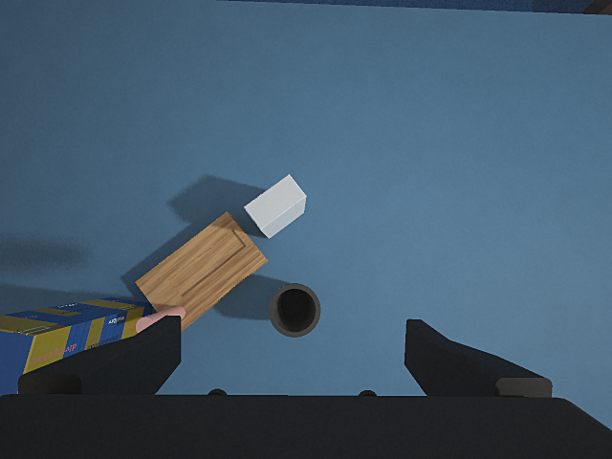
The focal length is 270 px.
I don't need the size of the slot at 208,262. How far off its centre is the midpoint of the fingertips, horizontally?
4 inches
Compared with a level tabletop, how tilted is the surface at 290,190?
0°
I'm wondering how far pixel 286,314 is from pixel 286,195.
5 inches
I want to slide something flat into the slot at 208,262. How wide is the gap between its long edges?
1 inch
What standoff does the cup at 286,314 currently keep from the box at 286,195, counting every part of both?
2 inches
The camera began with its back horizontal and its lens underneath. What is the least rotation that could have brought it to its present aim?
8°
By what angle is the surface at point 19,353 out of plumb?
90°
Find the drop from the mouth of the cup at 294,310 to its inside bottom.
2 inches
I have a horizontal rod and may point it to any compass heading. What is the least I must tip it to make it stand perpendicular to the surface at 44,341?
0°
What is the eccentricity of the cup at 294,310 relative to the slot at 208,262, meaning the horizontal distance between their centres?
4 inches
